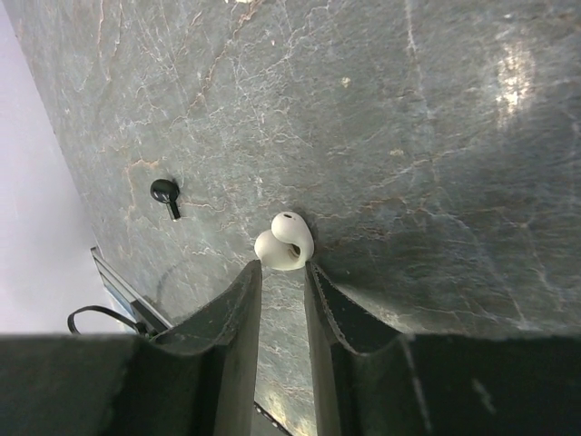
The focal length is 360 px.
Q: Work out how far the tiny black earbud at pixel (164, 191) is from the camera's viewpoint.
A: 8.9 in
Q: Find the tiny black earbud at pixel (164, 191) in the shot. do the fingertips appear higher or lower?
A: lower
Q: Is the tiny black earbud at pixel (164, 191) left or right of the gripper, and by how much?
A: left by 3.0 in
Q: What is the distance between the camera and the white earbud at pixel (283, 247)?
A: 5.9 in
